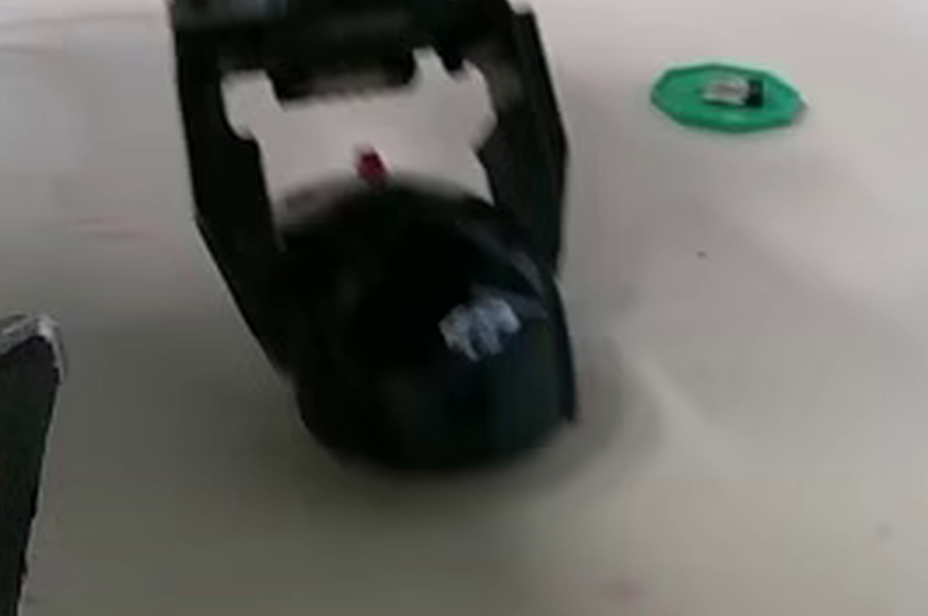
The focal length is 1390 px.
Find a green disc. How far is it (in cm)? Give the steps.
Position in the image: (705, 96)
Opposite edges: (653, 98), (800, 98)
Size in pixels = 800 − 653 = 147 px
Physical size ≈ 4.8 cm
Depth = focal length × physical size ÷ size in pixels = 1390 × 4.8 ÷ 147 = 45.4 cm
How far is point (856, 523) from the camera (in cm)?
27.5
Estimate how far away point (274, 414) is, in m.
0.314
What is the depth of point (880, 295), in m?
0.352
